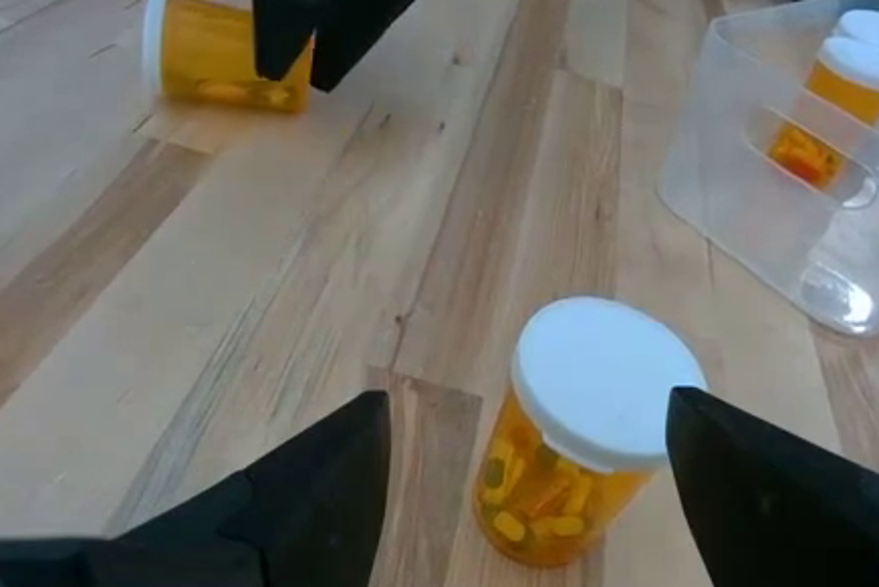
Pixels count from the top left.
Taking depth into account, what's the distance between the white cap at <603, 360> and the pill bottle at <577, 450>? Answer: 2.4 cm.
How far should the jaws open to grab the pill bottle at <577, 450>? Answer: 3.8 cm.
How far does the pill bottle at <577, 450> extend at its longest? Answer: 7.7 cm.
